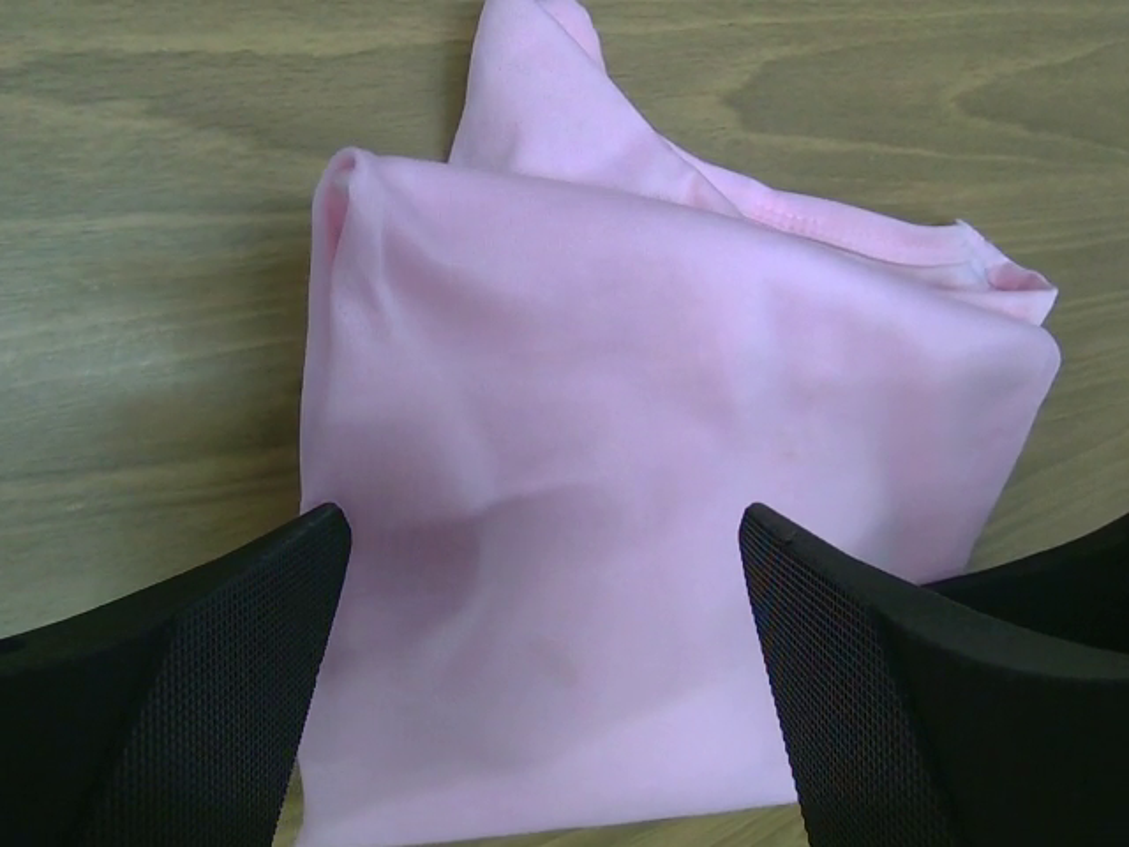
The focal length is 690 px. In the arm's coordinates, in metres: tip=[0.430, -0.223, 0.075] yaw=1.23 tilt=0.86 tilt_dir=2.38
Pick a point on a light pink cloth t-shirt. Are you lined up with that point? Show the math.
Light pink cloth t-shirt: pixel (590, 343)
Going straight down, the gripper lands at: (496, 495)
Gap right in the picture: about 0.026 m
Gap up in the picture: about 0.039 m
Picture right, in the arm's axes = (cos(yaw), sin(yaw)) = (cos(1.23), sin(1.23)) = (0.334, 0.942)
Picture up, in the arm's axes = (-sin(yaw), cos(yaw)) = (-0.942, 0.334)
Move = gap right * picture right + gap up * picture up = 0.026 * (0.334, 0.942) + 0.039 * (-0.942, 0.334) = (-0.028, 0.038) m
New position = tip + move = (0.430, -0.223) + (-0.028, 0.038) = (0.402, -0.185) m
Length of the move = sqrt((-0.028)^2 + 0.038^2) = 0.047 m
Lined up (within 0.02 m)? 0.047 >= 0.02, so no
